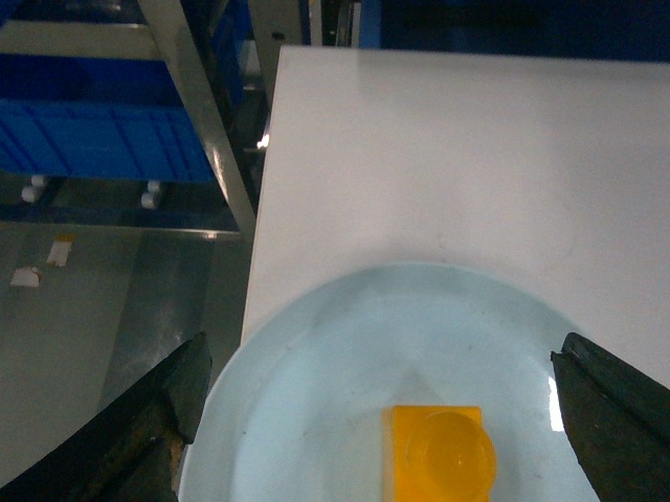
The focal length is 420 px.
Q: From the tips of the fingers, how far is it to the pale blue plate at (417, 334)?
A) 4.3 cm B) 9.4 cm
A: B)
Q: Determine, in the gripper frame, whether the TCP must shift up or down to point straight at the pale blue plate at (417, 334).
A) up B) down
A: B)
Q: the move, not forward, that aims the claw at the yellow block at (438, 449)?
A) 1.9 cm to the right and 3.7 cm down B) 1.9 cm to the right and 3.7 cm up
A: A)
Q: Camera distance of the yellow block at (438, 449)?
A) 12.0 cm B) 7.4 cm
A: A)
